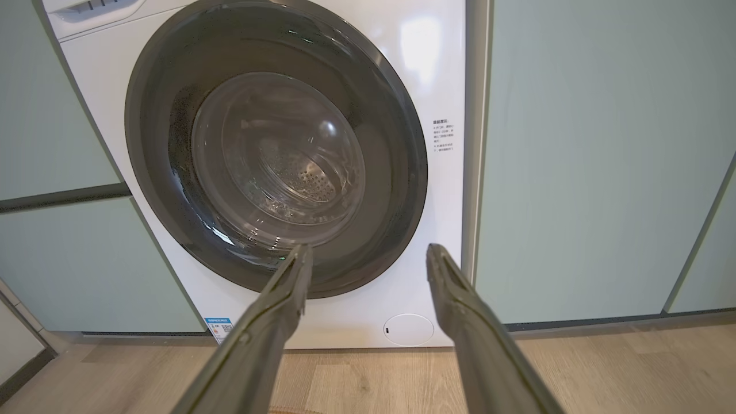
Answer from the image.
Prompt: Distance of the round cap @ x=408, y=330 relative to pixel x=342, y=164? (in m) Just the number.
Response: 0.404

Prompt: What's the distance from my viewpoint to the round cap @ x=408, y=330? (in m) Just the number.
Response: 0.632

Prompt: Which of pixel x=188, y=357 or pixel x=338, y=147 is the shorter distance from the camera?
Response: pixel x=338, y=147

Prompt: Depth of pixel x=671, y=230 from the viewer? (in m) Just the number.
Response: 0.512

